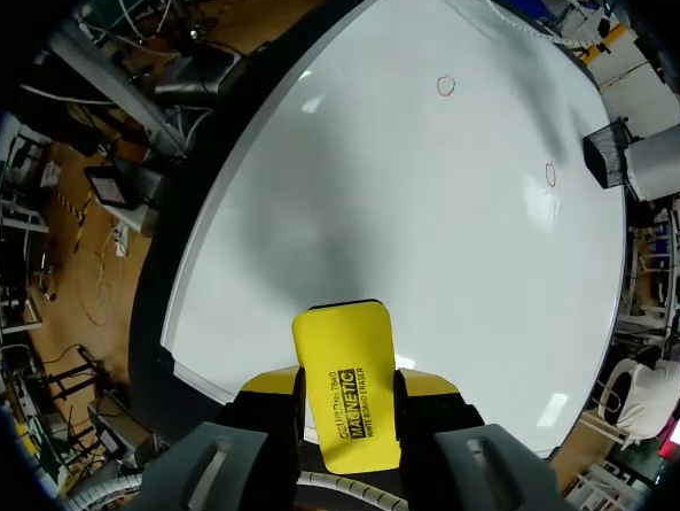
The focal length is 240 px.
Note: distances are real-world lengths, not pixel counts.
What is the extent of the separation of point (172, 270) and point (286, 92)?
0.652ft

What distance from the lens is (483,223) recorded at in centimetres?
18.9

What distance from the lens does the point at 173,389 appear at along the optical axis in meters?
0.18

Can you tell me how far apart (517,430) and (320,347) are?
293 mm

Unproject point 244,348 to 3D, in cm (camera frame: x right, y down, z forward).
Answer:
(-8.0, 7.6, 17.9)

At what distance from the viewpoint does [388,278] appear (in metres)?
0.18

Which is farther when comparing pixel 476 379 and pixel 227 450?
pixel 476 379

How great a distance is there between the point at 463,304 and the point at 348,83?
0.23m

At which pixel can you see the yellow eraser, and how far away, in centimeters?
(341, 381), 9.6 centimeters

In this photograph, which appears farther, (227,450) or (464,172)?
(464,172)

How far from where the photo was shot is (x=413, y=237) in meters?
0.19

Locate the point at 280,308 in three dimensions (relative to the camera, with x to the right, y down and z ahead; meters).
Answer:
(-0.047, 0.041, 0.182)

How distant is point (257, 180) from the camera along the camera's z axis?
188 mm

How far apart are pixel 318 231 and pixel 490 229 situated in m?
0.15

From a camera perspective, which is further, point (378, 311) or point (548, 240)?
point (548, 240)

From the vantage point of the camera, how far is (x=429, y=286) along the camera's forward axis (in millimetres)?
185

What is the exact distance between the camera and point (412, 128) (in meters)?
0.19

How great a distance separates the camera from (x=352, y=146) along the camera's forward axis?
0.627ft
